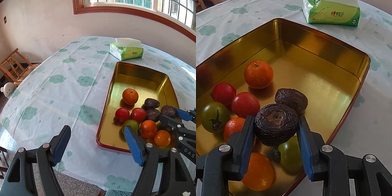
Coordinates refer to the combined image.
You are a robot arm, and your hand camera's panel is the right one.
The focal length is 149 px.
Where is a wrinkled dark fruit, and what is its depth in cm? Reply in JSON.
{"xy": [275, 126], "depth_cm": 10.6}
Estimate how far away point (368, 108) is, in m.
0.178
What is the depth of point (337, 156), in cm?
6.9
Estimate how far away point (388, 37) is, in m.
0.291
